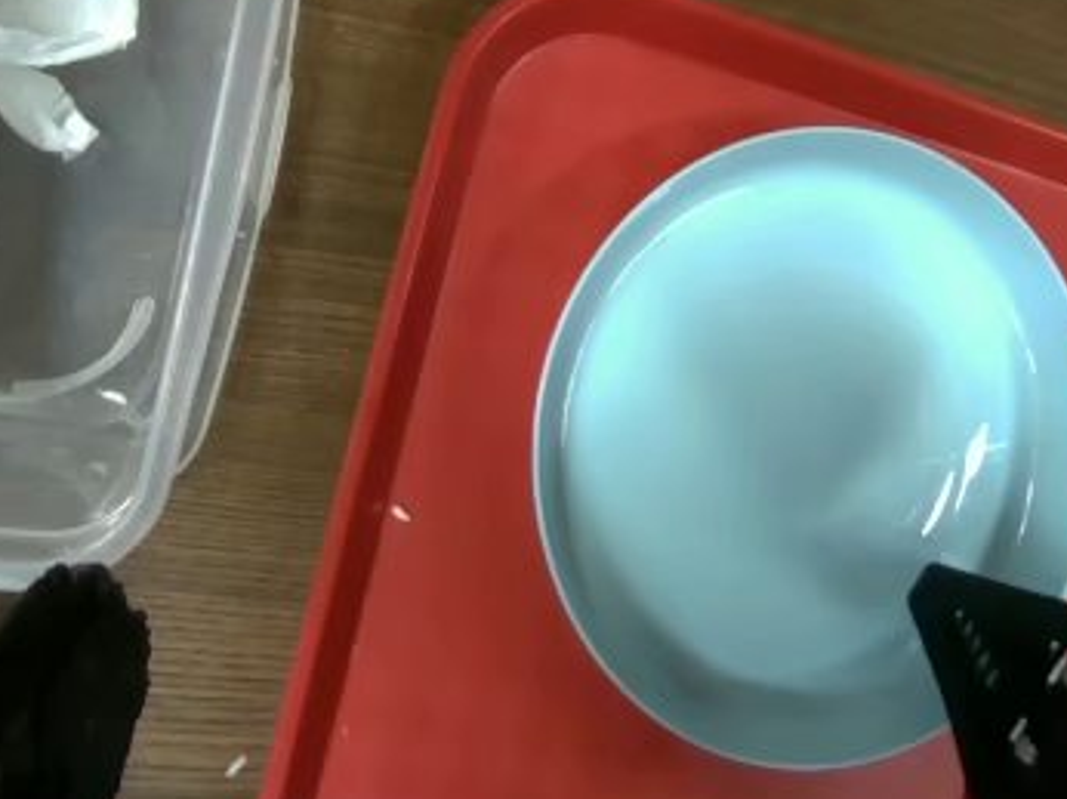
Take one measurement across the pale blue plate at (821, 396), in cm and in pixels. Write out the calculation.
Real size ≈ 18.3 cm
Edges: (611, 673), (1010, 210)
Size in pixels = √((1010 − 611)² + (673 − 210)²) = 611 px
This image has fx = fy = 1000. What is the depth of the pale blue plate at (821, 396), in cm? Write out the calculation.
Depth = focal length × real size ÷ size in pixels = 1000 × 18.3 ÷ 611 = 30.0 cm
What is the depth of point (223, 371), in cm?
26.5
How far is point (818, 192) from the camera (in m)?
0.309
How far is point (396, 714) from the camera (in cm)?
27.1
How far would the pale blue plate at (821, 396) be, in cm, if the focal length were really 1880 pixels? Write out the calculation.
Depth = focal length × real size ÷ size in pixels = 1880 × 18.3 ÷ 611 = 56.3 cm
